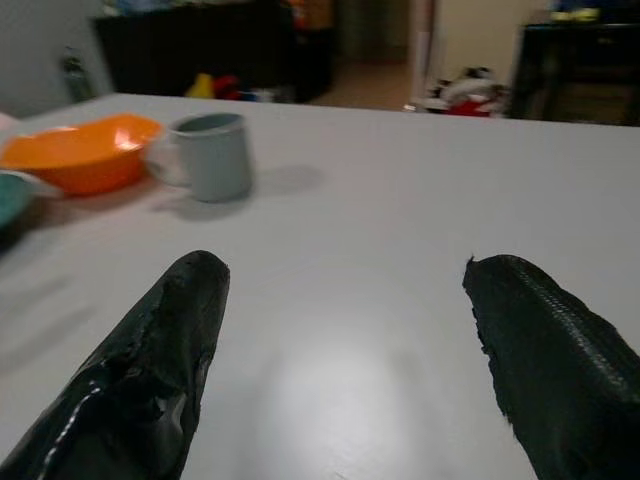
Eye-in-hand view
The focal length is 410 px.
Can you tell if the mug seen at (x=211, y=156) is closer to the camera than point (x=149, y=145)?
Yes.

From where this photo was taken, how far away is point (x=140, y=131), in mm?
Its depth is about 547 millimetres.

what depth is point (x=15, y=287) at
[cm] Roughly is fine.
Looks like 34 centimetres.

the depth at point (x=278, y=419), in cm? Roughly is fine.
22 centimetres or so.

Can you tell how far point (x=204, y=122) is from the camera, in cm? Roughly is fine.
Point (x=204, y=122) sits about 45 centimetres away.

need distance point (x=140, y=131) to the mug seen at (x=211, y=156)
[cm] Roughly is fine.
The distance is about 20 centimetres.

